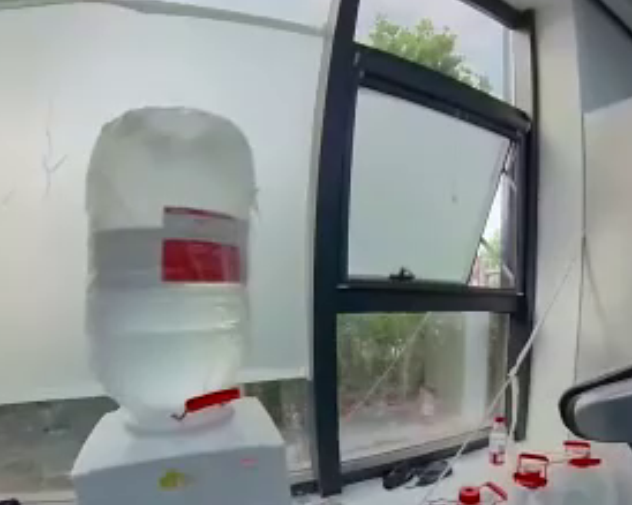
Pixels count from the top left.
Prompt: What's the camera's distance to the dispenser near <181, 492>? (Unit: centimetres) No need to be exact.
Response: about 43 cm

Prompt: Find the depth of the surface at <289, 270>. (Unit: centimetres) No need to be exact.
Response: about 118 cm

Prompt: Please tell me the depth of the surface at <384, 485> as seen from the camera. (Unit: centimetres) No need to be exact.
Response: about 106 cm

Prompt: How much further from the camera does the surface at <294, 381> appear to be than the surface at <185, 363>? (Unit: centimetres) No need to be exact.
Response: about 64 cm

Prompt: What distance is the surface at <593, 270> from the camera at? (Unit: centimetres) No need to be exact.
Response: about 107 cm

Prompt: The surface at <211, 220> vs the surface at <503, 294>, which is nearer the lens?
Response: the surface at <211, 220>

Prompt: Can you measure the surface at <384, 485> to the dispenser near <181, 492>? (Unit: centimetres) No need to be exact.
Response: about 90 cm

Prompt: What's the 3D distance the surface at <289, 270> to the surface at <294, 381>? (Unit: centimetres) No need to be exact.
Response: about 37 cm

